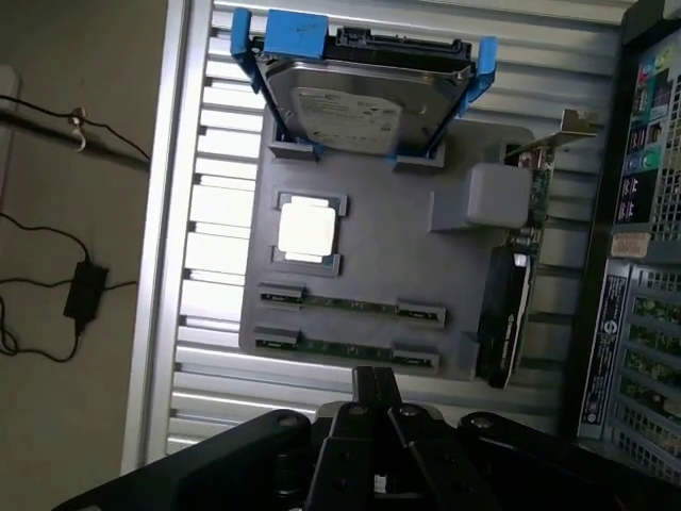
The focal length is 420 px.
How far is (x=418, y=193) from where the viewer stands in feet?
1.094

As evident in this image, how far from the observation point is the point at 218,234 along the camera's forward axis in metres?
0.348

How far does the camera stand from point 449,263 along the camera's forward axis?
0.335m

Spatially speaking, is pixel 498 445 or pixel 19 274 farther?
pixel 19 274

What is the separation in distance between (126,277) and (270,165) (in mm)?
1015

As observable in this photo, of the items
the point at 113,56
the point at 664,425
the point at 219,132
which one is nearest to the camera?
the point at 664,425

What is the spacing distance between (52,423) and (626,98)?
1.508 metres

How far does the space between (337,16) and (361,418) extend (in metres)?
0.333

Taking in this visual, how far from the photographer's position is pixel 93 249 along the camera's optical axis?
46.31 inches

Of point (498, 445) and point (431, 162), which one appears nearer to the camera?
point (498, 445)

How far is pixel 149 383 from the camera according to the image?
0.356m

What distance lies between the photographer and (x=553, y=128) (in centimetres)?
33.7

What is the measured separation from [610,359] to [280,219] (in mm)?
279

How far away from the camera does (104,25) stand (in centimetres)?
116.0

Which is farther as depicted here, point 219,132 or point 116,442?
point 116,442

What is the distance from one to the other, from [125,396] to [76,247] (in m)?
0.449

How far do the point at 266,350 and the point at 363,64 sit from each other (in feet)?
0.781

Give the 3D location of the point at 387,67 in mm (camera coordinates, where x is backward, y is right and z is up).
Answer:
(-185, 21, 86)

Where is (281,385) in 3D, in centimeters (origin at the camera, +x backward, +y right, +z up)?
(-35.1, -4.9, -10.5)

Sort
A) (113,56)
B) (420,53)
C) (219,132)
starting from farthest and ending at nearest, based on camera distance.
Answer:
(113,56)
(219,132)
(420,53)

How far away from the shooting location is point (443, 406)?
34.7cm

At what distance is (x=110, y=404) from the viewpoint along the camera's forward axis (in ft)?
3.938

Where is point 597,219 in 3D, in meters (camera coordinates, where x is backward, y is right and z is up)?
(-0.319, 0.198, 0.031)
